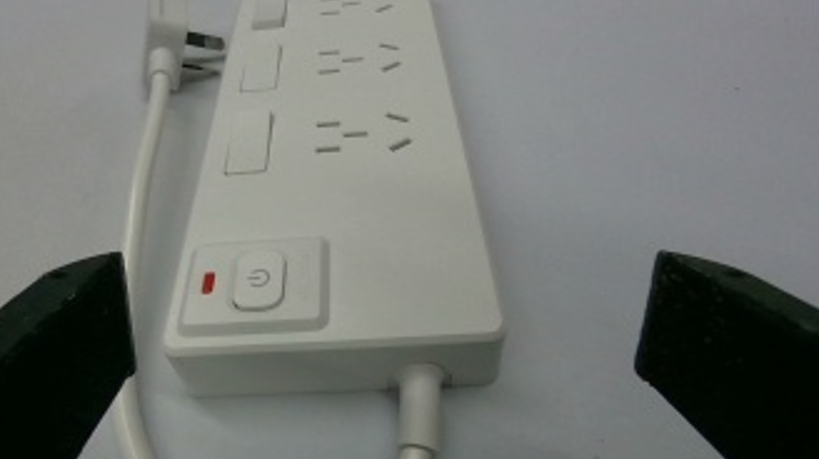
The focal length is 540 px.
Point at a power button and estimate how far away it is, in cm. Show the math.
Location: (258, 280)
Edges: (235, 280), (283, 280)
Size in the image = 283 − 235 = 48 px
Real size ≈ 1.2 cm
Depth = focal length × real size ÷ size in the image = 540 × 1.2 ÷ 48 = 13.5 cm
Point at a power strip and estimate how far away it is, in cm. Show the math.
Location: (343, 185)
Edges: (201, 180), (468, 166)
Size in the image = √((468 − 201)² + (180 − 166)²) = 267 px
Real size ≈ 8.3 cm
Depth = focal length × real size ÷ size in the image = 540 × 8.3 ÷ 267 = 16.8 cm
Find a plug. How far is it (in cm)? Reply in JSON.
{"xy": [181, 38], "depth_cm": 22.9}
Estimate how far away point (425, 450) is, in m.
0.13
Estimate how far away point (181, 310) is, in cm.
13.9
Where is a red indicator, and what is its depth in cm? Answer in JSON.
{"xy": [208, 283], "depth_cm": 14.3}
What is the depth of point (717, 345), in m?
0.08
